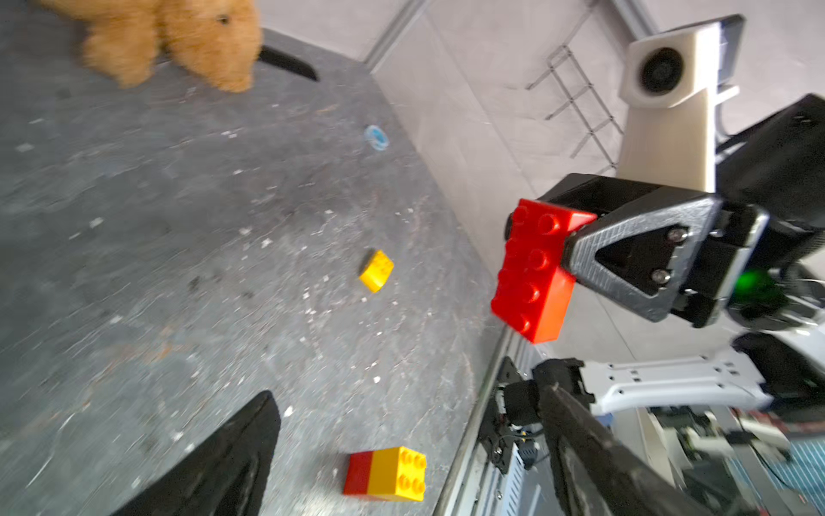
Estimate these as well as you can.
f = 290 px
> What translation of the gripper, in its own frame, lands the fingertips on the wider red studded brick at column 534, row 293, in millimeters?
56 mm right, 11 mm up and 46 mm forward.
